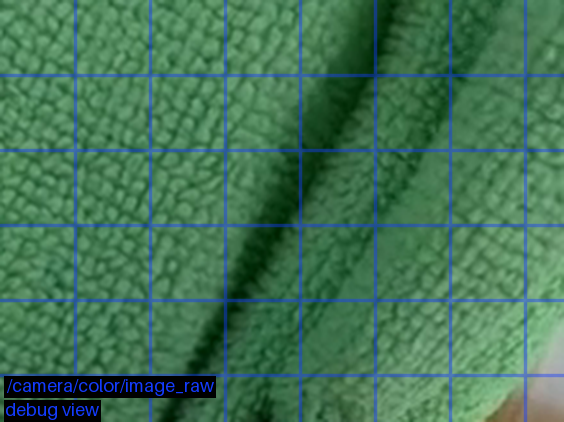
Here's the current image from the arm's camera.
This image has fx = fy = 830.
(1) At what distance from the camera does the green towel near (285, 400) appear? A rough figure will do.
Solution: Approx. 4 inches
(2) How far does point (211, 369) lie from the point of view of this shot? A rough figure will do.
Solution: Approx. 4 inches
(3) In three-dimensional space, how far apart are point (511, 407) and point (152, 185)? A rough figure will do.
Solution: Approx. 3 inches
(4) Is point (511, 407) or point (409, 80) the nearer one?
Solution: Point (409, 80)
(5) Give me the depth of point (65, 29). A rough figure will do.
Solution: Approx. 4 inches
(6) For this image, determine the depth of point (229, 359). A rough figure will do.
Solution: Approx. 4 inches
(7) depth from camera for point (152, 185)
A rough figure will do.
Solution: Approx. 4 inches
